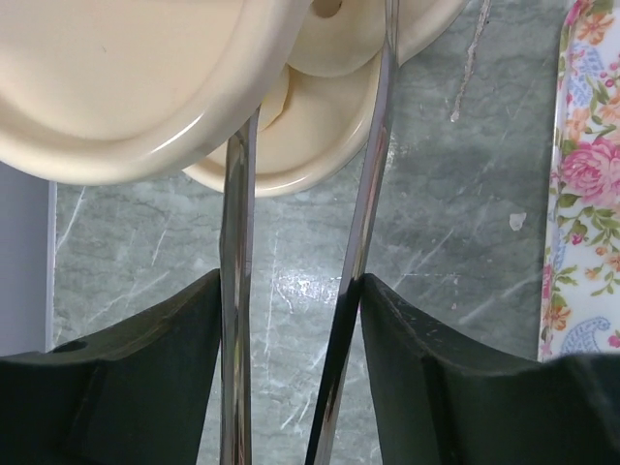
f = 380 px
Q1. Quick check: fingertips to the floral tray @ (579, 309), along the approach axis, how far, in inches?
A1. 0.8 inches

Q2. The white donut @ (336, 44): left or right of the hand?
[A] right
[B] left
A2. A

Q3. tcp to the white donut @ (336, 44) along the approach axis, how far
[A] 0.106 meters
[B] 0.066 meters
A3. A

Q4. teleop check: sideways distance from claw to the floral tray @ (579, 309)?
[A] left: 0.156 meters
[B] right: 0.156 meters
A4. B

